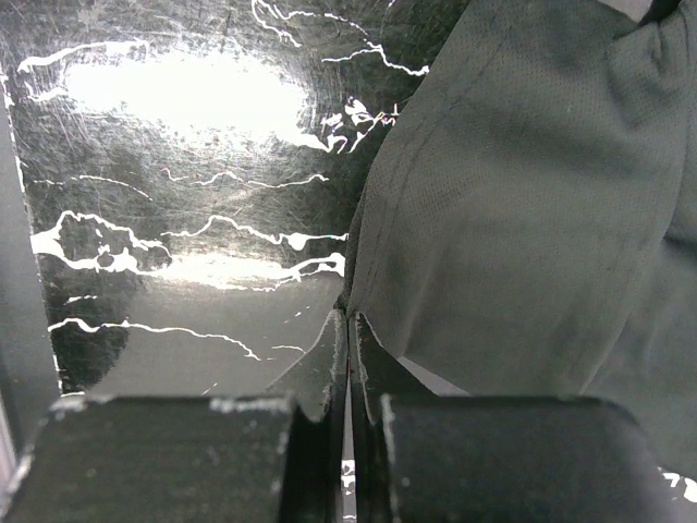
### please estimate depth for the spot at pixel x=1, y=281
17.0 centimeters.

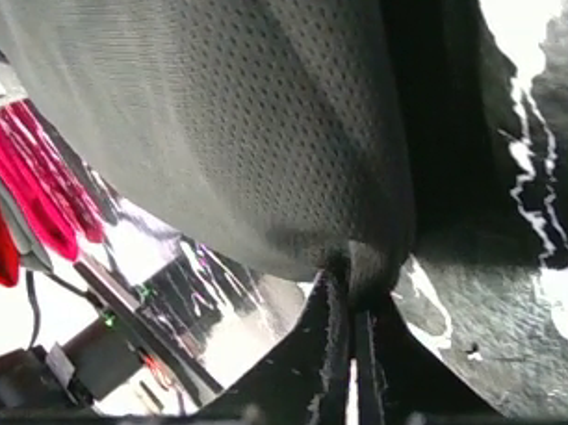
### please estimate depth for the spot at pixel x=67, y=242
62.4 centimeters.

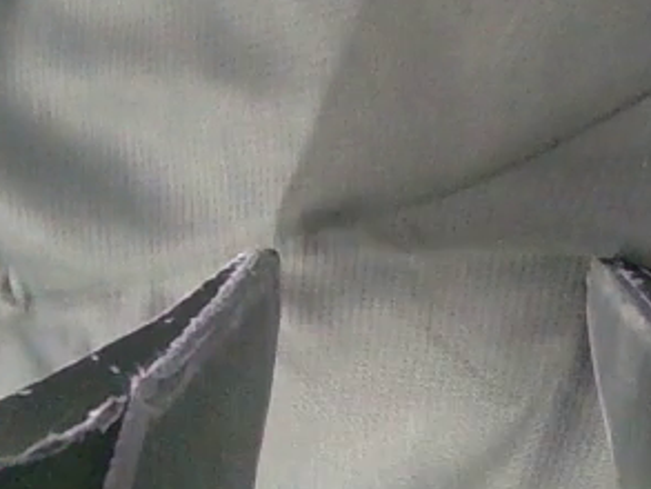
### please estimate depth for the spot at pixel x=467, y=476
17.4 centimeters.

